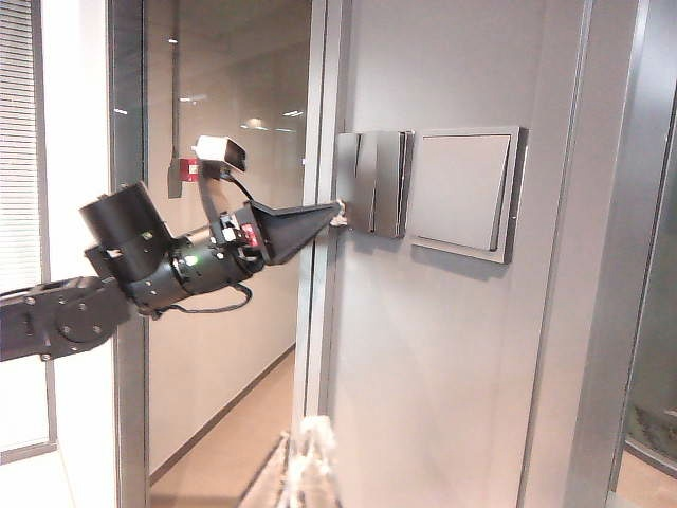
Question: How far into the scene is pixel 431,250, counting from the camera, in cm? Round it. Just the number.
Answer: 37

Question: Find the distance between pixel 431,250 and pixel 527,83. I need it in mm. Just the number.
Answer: 133

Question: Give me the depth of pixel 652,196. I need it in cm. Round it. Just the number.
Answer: 27

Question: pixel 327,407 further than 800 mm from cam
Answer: No

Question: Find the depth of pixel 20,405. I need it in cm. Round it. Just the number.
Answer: 167

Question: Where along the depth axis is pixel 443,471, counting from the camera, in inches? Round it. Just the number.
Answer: 15

